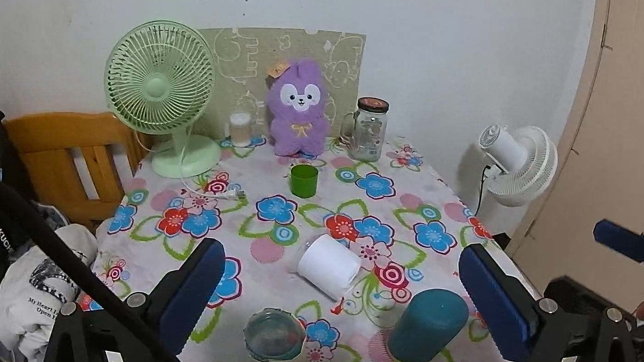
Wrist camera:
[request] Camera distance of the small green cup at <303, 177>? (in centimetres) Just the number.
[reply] 55.3
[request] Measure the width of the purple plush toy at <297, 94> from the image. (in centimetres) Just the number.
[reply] 12.3
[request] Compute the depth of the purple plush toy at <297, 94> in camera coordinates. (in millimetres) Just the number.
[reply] 620
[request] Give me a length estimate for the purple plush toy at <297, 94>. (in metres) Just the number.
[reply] 0.218
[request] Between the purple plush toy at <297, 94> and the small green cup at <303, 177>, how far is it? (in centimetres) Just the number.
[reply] 19.6
